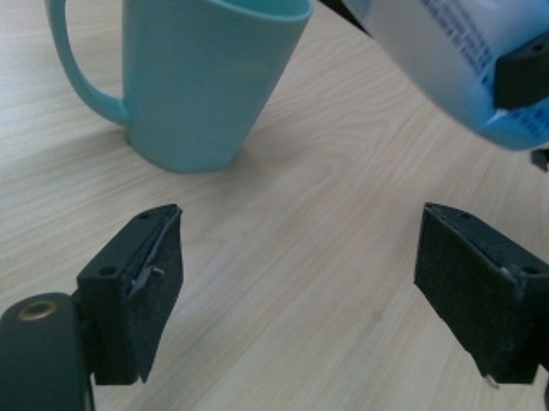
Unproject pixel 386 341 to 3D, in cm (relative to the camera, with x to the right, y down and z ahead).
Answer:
(5.8, 7.1, 19.5)

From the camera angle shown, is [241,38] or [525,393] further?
[525,393]

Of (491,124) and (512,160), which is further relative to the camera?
(512,160)

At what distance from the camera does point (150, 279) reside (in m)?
0.076

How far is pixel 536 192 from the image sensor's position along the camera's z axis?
408mm

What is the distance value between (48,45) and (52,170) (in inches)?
4.59

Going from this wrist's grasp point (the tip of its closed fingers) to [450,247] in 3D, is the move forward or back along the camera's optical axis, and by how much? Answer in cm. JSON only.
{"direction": "back", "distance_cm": 2.7}

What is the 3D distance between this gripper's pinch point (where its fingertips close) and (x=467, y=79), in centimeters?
8.0

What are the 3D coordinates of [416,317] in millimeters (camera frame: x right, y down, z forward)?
(81, 64, 215)

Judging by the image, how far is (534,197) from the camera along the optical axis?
39.7cm

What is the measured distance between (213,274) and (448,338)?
14.0 cm

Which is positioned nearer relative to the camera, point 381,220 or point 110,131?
point 110,131

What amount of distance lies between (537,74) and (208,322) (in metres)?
0.156

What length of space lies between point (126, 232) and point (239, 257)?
0.112m

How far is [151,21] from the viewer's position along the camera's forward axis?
14.9cm

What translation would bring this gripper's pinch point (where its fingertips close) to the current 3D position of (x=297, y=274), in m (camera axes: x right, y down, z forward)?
(0.005, 0.031, 0.086)

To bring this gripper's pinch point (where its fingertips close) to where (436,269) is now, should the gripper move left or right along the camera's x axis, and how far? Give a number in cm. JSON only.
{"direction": "right", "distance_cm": 3.3}

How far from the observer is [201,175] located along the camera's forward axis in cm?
21.9

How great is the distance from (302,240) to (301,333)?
5.7 centimetres

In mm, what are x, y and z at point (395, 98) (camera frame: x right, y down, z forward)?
(134, -119, 416)

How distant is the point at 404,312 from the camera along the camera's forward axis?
0.213 meters

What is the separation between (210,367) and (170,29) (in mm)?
138

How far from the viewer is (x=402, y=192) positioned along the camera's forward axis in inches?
11.64

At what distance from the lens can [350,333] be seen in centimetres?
18.9

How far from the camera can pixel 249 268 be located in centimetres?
19.0

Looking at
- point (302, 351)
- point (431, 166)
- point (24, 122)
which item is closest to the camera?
point (302, 351)

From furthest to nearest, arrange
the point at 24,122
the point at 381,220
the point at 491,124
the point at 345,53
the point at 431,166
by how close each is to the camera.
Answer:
the point at 345,53 > the point at 431,166 > the point at 381,220 > the point at 24,122 > the point at 491,124
